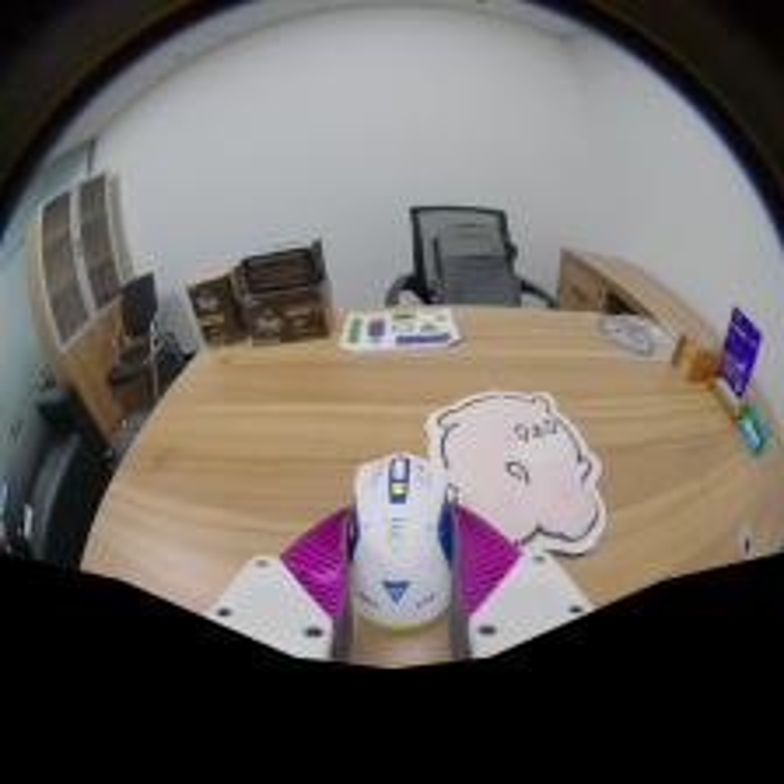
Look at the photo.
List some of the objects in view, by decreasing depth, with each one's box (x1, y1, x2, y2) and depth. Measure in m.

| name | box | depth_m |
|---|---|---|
| black office chair | [385, 206, 556, 308] | 1.074 |
| wooden cabinet | [556, 248, 721, 346] | 0.985 |
| white sticker sheet | [340, 308, 458, 350] | 0.545 |
| brown cardboard box | [242, 273, 332, 346] | 0.502 |
| brown cardboard box | [186, 266, 245, 346] | 0.484 |
| pink pig mouse pad | [427, 392, 606, 553] | 0.295 |

